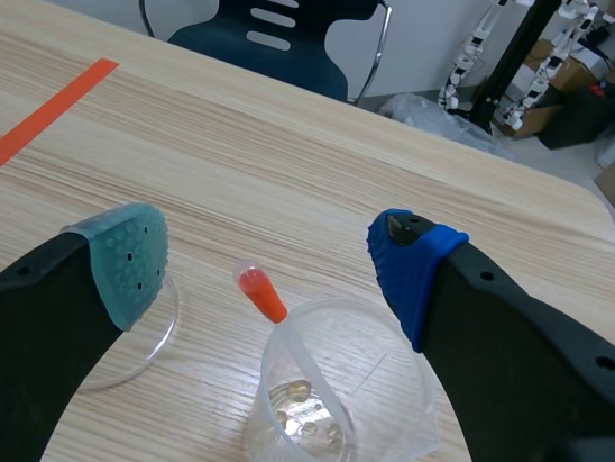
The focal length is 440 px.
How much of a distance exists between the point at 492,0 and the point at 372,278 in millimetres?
1478

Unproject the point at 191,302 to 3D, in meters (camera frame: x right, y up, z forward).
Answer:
(-0.076, -0.047, 0.289)

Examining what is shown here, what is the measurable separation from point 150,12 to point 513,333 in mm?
1153

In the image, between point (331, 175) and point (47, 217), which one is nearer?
point (47, 217)

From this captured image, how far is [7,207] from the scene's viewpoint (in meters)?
0.302

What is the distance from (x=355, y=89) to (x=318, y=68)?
0.517m

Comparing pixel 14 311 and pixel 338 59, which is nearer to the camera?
pixel 14 311

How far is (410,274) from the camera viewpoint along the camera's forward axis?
11.5 cm

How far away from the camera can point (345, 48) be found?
134.4cm

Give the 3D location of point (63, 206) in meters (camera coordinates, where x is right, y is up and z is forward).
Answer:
(-0.175, 0.018, 0.312)

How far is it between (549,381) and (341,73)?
1.008 metres

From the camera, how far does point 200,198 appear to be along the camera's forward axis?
343 mm

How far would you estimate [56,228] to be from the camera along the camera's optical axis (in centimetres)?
30.0

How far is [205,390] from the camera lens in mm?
258

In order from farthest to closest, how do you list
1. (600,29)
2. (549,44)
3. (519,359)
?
(600,29) → (549,44) → (519,359)

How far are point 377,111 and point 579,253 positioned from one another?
127.1 centimetres

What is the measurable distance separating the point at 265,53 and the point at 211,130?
67.9 cm

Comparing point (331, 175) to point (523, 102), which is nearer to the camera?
point (331, 175)

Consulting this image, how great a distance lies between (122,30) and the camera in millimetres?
457

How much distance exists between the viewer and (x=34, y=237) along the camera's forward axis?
0.292 metres

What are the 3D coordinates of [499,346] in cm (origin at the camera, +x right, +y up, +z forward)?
(3.7, -2.2, 8.4)

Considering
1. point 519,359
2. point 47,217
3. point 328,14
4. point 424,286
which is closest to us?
point 519,359

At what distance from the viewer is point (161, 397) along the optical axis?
0.251 meters
